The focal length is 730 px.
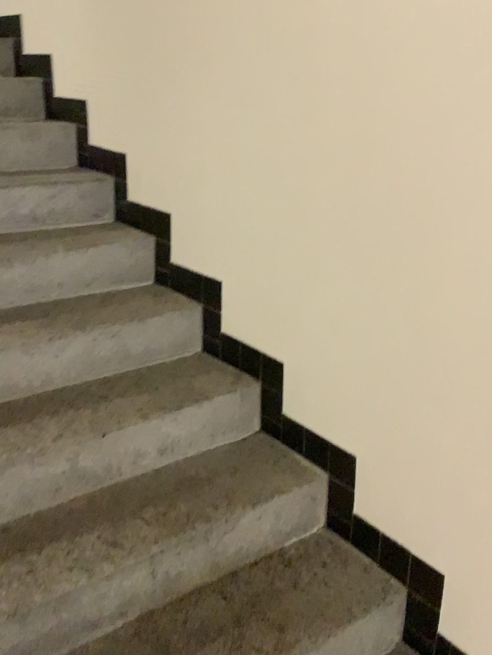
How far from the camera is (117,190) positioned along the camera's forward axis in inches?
104

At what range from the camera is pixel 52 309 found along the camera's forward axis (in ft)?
7.43

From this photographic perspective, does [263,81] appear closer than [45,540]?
No

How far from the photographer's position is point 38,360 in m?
2.01

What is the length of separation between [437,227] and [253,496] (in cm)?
83

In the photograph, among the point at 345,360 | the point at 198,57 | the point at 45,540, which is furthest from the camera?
the point at 198,57

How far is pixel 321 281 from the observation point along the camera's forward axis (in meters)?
1.85

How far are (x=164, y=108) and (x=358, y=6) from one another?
0.89m

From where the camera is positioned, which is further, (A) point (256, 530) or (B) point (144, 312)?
(B) point (144, 312)

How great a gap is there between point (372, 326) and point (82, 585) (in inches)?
33.9

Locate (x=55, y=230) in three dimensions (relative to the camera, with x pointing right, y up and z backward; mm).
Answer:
(-644, 327, -2456)

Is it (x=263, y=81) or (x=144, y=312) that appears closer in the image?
(x=263, y=81)

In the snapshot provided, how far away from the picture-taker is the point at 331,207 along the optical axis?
5.79 feet

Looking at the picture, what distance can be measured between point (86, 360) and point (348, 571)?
918mm

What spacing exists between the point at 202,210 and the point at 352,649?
1.27 metres

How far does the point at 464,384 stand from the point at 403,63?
690 mm

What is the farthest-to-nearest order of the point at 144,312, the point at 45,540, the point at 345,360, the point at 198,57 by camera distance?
the point at 144,312 > the point at 198,57 > the point at 345,360 > the point at 45,540

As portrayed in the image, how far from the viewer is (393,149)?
5.16 ft

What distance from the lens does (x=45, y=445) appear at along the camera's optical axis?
1786 mm

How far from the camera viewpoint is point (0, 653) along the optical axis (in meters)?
1.50

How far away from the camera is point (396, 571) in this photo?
182 centimetres

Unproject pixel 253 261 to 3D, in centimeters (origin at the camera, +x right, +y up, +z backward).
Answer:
(2, 19, -206)

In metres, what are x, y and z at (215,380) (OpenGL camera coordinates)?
(-0.09, -0.16, -2.16)
